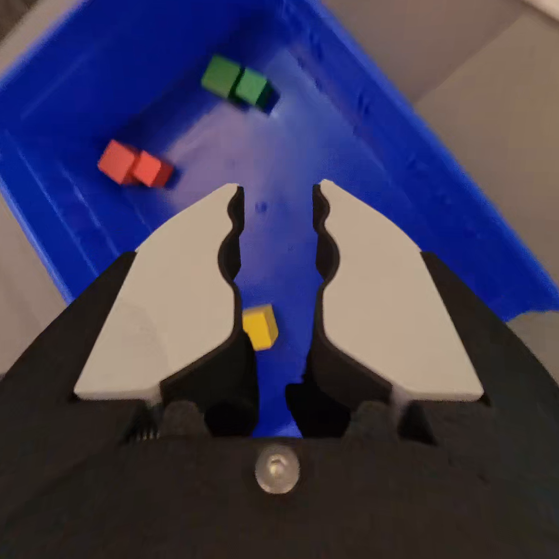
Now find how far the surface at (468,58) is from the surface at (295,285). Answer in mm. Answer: approximately 208mm
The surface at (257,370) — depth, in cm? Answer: approximately 31.1cm
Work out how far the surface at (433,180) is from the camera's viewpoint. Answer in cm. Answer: approximately 18.8cm
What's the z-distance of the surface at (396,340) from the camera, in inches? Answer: approximately 2.9in
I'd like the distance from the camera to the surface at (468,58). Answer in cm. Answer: approximately 23.6cm
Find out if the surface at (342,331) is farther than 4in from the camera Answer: nope
